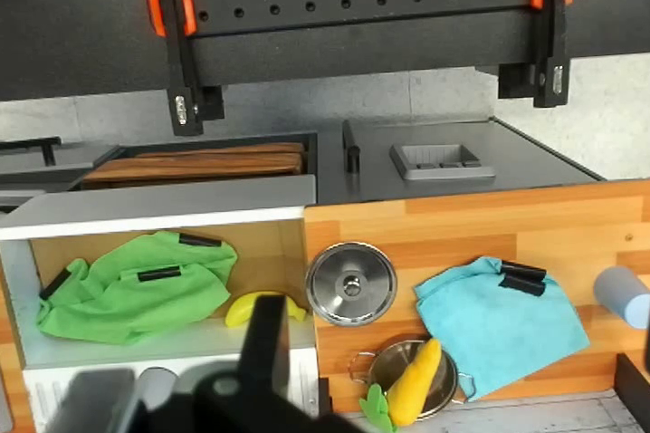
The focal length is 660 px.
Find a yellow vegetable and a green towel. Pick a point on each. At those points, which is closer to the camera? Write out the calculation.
Yellow vegetable: at (415, 383), depth ~ 72.1 cm
Green towel: at (141, 293), depth ~ 80.7 cm
Comparison: 72.1 < 80.7
Answer: yellow vegetable
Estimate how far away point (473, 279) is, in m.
0.726
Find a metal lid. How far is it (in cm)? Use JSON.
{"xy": [351, 283], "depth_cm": 73.7}
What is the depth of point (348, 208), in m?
0.713
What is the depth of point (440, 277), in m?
0.734
